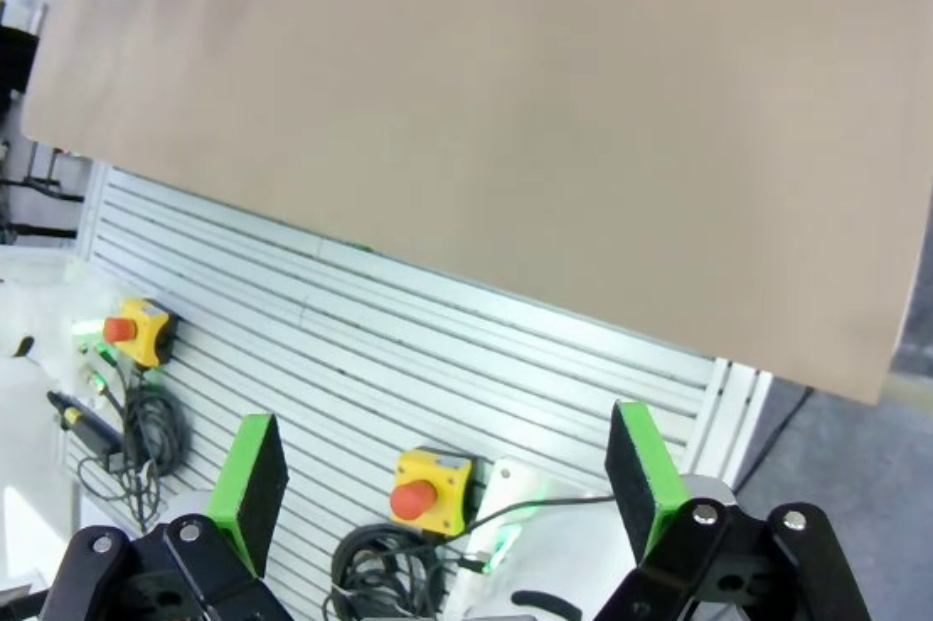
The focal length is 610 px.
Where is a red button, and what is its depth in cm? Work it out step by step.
Position in the image: (411, 497)
Endpoints: (391, 499), (435, 499)
Size in pixels = 435 - 391 = 44 px
True size ≈ 4.4 cm
Depth = focal length × true size / size in pixels = 610 × 4.4 / 44 = 61.0 cm
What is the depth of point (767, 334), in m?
0.412
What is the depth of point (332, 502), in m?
0.722
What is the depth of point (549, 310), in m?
0.620
